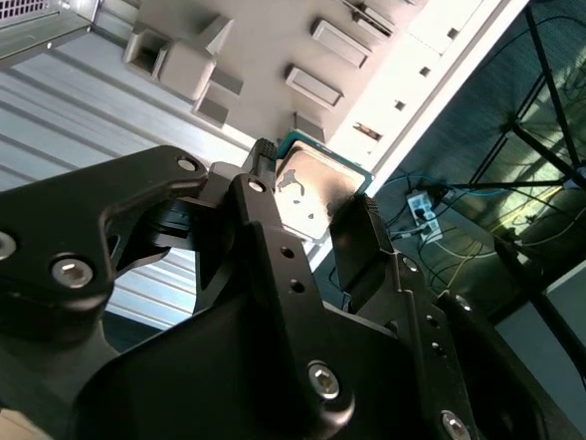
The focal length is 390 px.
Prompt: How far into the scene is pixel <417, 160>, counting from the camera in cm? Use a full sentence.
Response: The image puts pixel <417, 160> at a depth of 136.9 cm.

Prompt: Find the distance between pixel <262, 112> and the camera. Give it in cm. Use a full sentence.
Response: The distance from the camera to pixel <262, 112> is 40.3 cm.

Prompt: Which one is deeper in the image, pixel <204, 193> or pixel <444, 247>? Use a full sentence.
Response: Given pixel <444, 247> and pixel <204, 193>, the farther one from the lens is pixel <444, 247>.

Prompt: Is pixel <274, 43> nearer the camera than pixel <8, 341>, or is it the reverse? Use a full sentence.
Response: The nearer to the camera, of pixel <274, 43> and pixel <8, 341>, is pixel <8, 341>.

